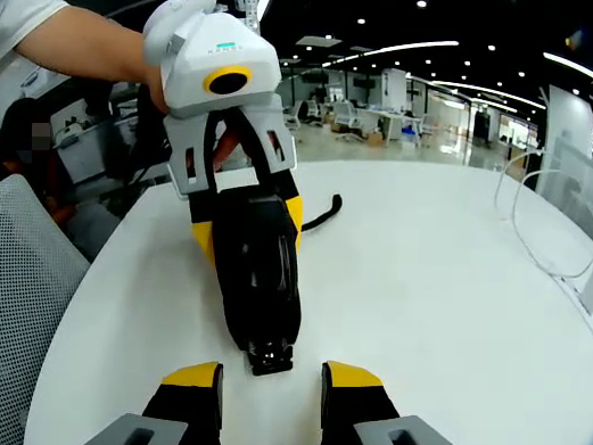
What distance is point column 417, row 369 from the camera at in m? Return JSON. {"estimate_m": 0.119}
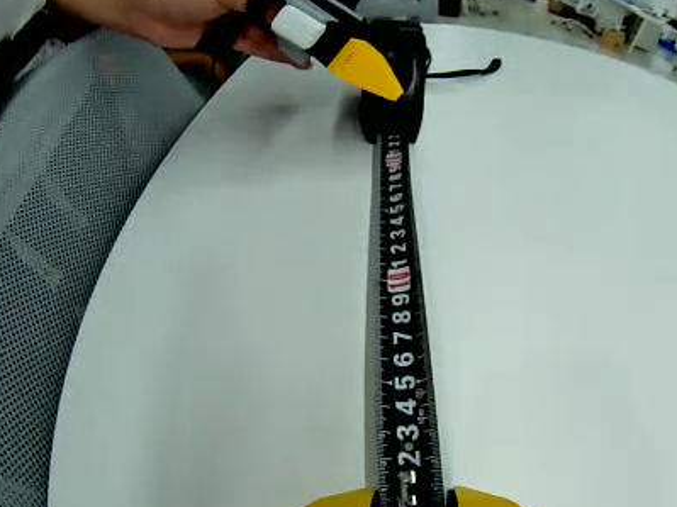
What distance is point column 367, row 61 from the camera at in m? Return JSON. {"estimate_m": 0.211}
